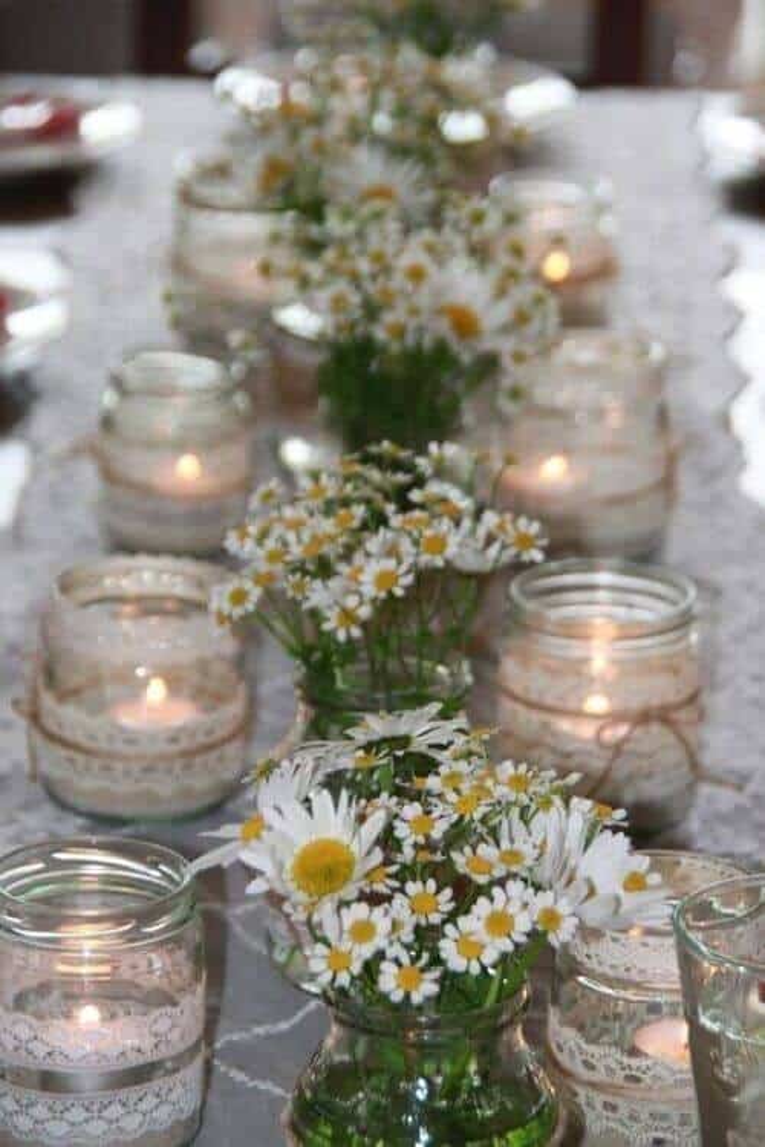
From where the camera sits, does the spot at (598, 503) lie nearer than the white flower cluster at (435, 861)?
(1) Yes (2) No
(2)
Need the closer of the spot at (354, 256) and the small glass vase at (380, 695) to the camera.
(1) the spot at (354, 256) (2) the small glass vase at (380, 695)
(2)
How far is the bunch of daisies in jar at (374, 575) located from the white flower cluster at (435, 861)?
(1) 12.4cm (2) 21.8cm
(2)
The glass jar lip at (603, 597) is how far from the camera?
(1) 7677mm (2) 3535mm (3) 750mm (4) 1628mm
(4)
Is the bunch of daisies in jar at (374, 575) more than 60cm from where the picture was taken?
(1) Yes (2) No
(1)
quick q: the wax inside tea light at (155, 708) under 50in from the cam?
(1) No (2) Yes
(1)
